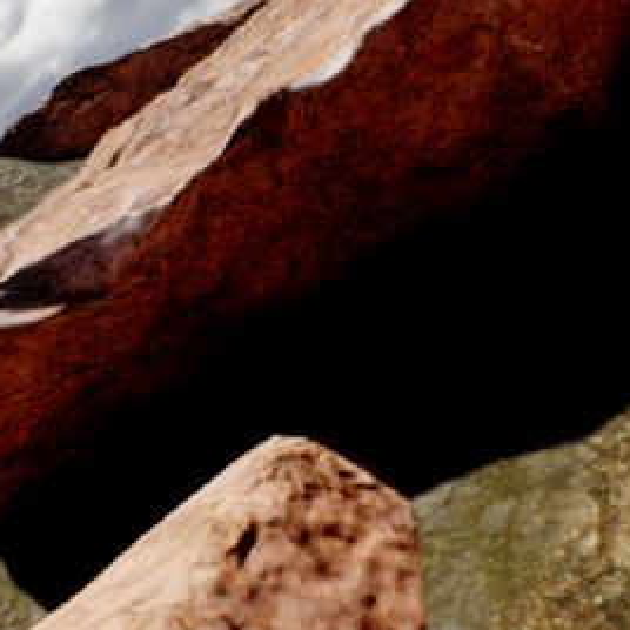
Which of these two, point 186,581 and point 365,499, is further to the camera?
point 365,499

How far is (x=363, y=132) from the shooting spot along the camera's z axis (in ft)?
68.6

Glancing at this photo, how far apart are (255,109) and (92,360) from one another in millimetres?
8402

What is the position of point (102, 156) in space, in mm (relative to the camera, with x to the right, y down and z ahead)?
(-9412, -6971, 32017)

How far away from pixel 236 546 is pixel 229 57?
40.0 meters

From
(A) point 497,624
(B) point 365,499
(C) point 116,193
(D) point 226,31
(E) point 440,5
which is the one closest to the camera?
(A) point 497,624

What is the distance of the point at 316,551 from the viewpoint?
14034 millimetres

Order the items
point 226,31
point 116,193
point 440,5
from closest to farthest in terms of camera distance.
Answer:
1. point 440,5
2. point 116,193
3. point 226,31

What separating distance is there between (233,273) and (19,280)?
6.11 m

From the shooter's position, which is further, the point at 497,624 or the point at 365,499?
the point at 365,499

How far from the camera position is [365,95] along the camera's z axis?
20197mm

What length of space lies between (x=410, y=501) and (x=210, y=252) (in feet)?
29.8

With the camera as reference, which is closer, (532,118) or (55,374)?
(55,374)

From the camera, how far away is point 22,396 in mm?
20461

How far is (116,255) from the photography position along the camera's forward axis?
20026mm

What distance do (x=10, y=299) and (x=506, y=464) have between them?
13.8 meters

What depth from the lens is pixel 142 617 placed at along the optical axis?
40.7 feet

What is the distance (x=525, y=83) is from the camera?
2226 cm

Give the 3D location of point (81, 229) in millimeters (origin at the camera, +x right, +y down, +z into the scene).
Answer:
(-6824, -2507, 21088)

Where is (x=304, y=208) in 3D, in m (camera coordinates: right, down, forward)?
(-0.43, -3.17, 22.09)

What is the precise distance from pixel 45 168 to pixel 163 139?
122 ft

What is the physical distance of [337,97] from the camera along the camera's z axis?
20013 mm

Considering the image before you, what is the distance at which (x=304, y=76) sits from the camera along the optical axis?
20.1m
